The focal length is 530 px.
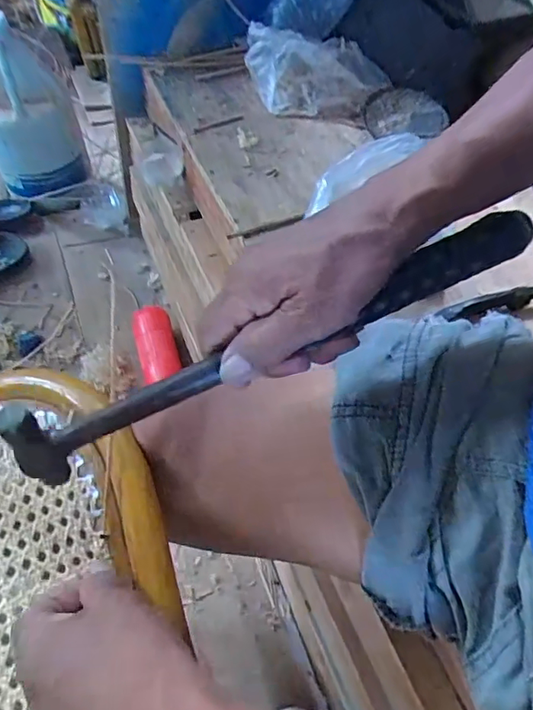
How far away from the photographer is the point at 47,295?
822mm

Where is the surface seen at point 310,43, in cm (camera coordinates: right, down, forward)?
(5.5, -38.6, 66.8)

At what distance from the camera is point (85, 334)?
0.772 m

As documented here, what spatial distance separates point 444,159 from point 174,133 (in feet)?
1.493

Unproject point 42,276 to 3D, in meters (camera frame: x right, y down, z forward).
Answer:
(-0.358, -0.125, 0.839)

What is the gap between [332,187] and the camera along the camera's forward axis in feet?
1.657

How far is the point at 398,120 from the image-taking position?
2.161 ft

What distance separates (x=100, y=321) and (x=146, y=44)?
0.373m

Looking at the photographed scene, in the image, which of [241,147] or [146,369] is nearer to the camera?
[241,147]

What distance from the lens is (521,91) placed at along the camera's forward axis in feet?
0.879

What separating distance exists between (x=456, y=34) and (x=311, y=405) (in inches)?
22.12

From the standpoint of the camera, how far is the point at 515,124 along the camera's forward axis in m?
0.259

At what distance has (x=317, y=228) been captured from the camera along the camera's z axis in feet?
0.824

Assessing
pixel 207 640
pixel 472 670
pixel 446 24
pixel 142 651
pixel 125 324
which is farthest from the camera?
pixel 125 324

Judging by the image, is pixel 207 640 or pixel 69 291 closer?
pixel 207 640

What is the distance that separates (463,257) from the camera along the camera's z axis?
0.301m

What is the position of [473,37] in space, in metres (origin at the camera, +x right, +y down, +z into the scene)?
(0.245, -0.375, 0.642)

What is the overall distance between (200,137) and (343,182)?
0.647ft

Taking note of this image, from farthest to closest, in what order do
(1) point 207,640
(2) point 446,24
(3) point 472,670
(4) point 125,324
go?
(4) point 125,324
(2) point 446,24
(1) point 207,640
(3) point 472,670

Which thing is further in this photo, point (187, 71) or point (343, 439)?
point (187, 71)

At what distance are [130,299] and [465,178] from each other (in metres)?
0.642

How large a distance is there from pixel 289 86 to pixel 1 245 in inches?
20.34

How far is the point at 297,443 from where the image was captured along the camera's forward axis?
33.0 cm
